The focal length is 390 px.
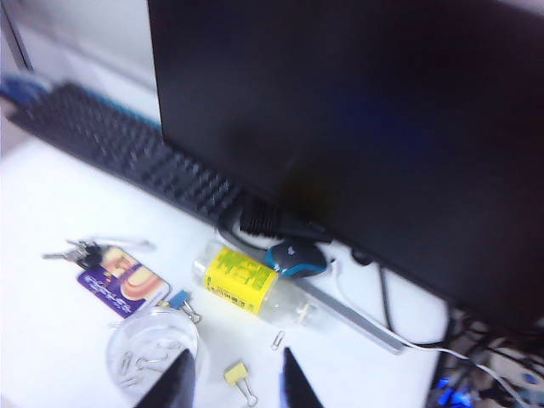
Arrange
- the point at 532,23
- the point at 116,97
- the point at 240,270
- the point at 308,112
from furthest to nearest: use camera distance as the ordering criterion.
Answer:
1. the point at 116,97
2. the point at 240,270
3. the point at 308,112
4. the point at 532,23

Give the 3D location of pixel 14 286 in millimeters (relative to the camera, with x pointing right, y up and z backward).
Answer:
(-345, -110, -511)

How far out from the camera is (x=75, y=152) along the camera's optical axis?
0.639 metres

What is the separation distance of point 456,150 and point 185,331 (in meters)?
0.385

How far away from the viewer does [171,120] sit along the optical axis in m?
0.551

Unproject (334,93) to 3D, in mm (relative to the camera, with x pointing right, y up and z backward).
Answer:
(56, 105, -375)

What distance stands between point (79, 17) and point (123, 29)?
0.100 meters

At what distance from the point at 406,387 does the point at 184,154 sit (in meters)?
0.447

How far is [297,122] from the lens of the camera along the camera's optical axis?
42.4 cm

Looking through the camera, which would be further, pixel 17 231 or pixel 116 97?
pixel 116 97

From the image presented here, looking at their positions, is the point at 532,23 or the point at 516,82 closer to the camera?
the point at 532,23

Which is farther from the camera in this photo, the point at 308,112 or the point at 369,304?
the point at 369,304

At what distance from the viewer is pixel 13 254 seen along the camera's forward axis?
537 millimetres

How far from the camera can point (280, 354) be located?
1.651 feet

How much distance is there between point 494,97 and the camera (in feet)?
0.992

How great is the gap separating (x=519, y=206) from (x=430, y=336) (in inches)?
10.62

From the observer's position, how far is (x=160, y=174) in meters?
0.631

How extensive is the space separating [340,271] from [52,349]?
0.395 metres

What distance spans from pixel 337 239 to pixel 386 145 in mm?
179

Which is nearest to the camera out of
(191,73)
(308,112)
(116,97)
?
(308,112)

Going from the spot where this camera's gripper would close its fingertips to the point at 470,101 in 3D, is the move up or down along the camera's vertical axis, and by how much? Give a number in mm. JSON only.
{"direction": "up", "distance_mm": 119}

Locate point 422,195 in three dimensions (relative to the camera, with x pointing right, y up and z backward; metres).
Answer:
(0.150, 0.008, -0.402)

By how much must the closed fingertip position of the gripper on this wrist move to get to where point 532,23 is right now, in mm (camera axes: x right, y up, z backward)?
(181, 158, -163)

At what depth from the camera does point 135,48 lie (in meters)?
0.632

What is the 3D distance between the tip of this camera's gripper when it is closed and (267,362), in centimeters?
43.2

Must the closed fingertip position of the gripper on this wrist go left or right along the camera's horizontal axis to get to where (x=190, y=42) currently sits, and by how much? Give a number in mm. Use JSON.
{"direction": "left", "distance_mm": 87}

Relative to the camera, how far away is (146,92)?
2.246ft
